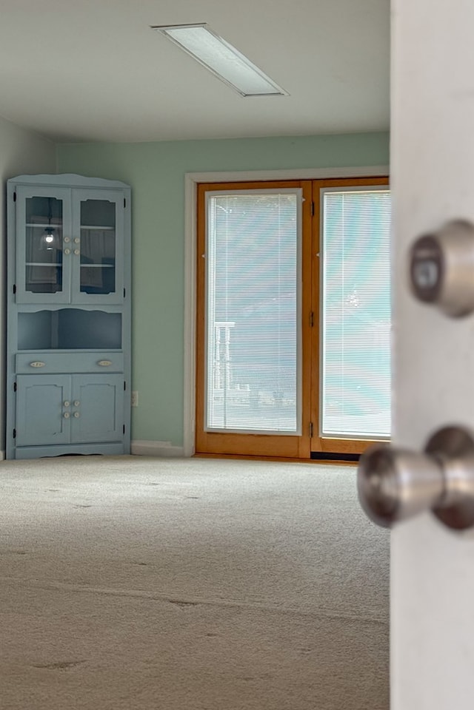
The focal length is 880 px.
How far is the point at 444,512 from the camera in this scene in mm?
365

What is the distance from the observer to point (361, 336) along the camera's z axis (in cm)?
629

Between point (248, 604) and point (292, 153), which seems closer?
point (248, 604)

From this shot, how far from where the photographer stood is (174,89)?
5230 mm

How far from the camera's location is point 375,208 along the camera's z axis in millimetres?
6270

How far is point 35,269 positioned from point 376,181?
251 cm

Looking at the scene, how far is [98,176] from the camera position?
6.71 m

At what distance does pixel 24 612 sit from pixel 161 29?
274 centimetres

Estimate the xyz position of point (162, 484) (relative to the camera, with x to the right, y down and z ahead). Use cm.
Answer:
(-45, 78, 527)

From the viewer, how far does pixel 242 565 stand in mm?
3379

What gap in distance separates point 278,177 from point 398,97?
6.04 m

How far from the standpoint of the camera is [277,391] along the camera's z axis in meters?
6.41

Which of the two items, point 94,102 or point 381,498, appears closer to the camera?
point 381,498

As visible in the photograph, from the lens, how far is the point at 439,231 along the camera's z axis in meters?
0.35

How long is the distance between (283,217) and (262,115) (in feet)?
2.84

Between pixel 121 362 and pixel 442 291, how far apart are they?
629cm

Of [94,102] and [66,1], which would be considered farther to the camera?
[94,102]

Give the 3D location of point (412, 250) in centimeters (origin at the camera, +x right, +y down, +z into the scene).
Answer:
(7, -4, 35)

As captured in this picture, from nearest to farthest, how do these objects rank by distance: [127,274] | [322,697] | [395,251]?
1. [395,251]
2. [322,697]
3. [127,274]

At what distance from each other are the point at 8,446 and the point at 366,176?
10.4 ft

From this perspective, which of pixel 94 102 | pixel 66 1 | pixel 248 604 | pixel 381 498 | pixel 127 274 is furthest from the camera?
pixel 127 274

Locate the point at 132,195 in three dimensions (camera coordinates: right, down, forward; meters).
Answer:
(-0.79, -1.20, 6.61)

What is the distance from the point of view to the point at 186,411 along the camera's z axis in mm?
6531
